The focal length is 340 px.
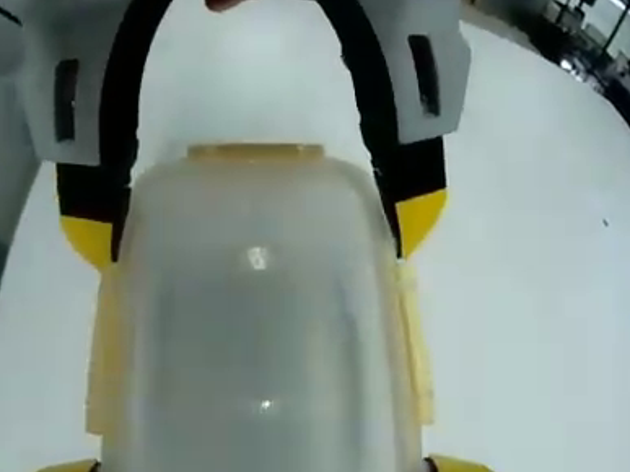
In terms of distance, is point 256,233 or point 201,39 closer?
point 256,233

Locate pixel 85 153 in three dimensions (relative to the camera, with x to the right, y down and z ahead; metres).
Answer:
(-0.063, -0.027, 0.081)

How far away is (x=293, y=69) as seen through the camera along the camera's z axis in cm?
32.3

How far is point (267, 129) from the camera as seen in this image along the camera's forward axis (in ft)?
0.869

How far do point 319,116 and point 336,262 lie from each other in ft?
0.527

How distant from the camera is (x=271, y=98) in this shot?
289 millimetres

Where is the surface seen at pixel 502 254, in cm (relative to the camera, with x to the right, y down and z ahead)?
(14.6, 0.8, 24.1)

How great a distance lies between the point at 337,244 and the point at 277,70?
0.226m

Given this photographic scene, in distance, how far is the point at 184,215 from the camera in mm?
168

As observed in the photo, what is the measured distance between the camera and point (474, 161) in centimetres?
29.4

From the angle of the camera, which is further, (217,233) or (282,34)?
(282,34)

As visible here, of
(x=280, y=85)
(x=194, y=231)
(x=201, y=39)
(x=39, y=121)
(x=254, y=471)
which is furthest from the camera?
(x=201, y=39)

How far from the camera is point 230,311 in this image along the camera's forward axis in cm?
15.1

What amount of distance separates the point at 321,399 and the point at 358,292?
2.15 inches

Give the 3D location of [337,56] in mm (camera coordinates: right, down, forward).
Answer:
(33, -205, 355)

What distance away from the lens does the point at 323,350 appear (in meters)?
0.150

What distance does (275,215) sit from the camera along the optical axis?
0.589ft

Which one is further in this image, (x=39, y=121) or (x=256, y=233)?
(x=256, y=233)

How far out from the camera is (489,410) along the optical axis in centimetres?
17.6

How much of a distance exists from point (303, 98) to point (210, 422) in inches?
10.53

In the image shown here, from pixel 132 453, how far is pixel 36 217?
19.0 centimetres

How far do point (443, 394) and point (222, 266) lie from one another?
14.4cm

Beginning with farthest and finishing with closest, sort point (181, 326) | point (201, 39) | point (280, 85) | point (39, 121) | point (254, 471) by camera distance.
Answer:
1. point (201, 39)
2. point (280, 85)
3. point (181, 326)
4. point (254, 471)
5. point (39, 121)
